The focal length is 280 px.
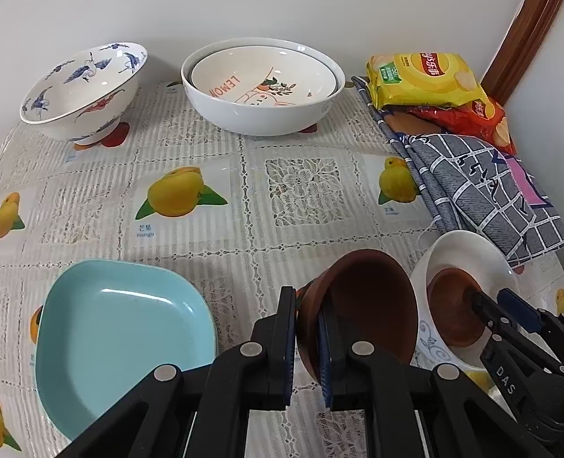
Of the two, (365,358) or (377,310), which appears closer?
(365,358)

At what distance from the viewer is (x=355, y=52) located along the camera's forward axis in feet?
1.277

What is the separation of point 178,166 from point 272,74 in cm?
19.9

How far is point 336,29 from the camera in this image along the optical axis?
34.9 centimetres

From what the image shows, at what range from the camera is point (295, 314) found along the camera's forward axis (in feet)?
0.331

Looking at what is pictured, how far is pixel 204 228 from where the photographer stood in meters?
0.242

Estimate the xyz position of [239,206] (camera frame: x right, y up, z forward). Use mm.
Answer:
(-40, 21, 259)

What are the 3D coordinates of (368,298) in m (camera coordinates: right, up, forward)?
(0.042, -0.034, 0.129)

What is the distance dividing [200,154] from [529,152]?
0.639 meters

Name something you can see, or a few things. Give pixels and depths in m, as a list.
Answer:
- mango-print tablecloth (300, 191): 0.277 m
- light-blue plate (124, 331): 0.177 m
- blue-crane bowl (83, 92): 0.289 m
- brown clay bowl (367, 304): 0.128 m

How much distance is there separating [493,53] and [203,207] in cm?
66.0

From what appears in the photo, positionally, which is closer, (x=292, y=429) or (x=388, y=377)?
(x=388, y=377)

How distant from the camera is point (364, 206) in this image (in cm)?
28.0

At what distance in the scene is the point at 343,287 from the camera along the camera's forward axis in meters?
0.130

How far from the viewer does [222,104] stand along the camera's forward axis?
0.238 m

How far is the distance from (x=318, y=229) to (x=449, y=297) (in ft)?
0.442

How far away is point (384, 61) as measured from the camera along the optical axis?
0.341m

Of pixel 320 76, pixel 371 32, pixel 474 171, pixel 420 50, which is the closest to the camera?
pixel 474 171
